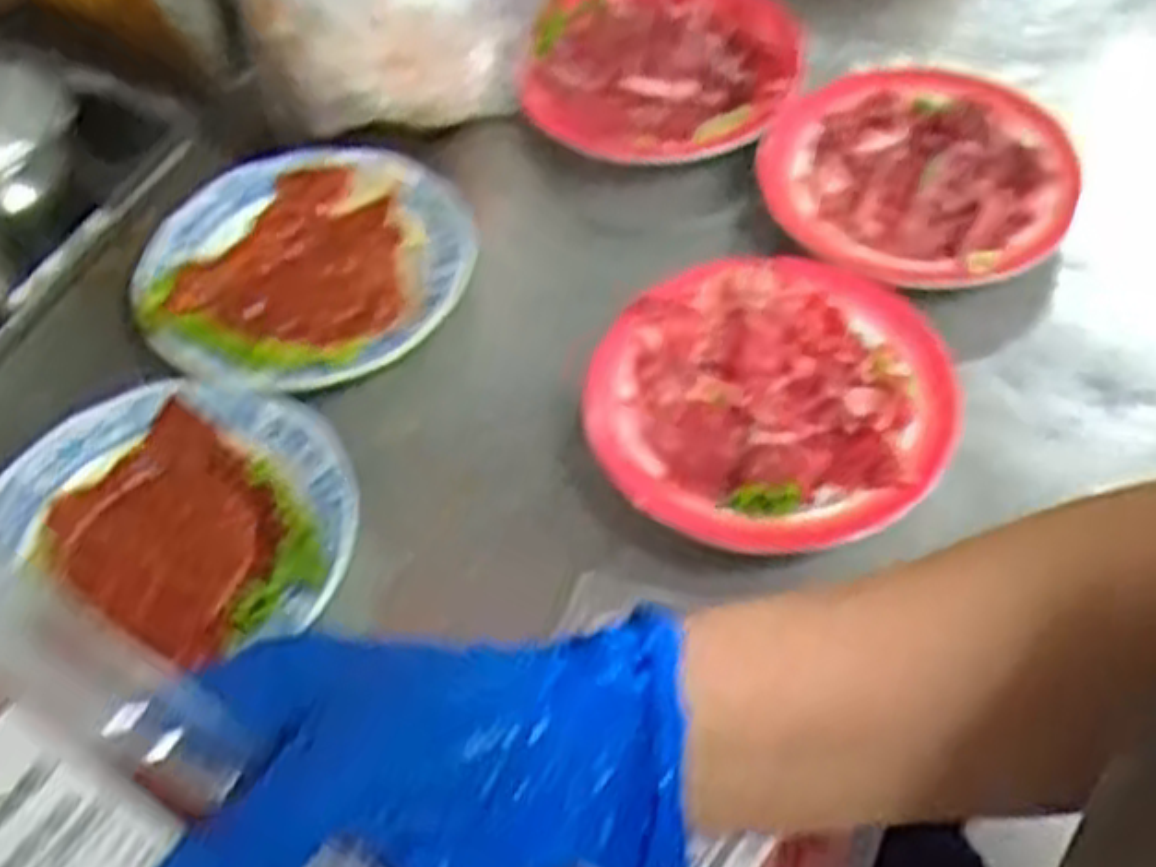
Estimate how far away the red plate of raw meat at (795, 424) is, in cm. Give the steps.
Edge pixels: (580, 405), (963, 405)
Real size ≈ 18.0 cm
Apparent size = 963 - 580 = 383 px
Focal length ≈ 1380 px
Distance = focal length · real size / apparent size = 1380 · 18.0 / 383 = 64.9 cm
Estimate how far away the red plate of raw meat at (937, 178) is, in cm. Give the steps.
Edge pixels: (756, 178), (1081, 178)
Real size ≈ 17.9 cm
Apparent size = 1081 - 756 = 325 px
Distance = focal length · real size / apparent size = 1380 · 17.9 / 325 = 76.0 cm
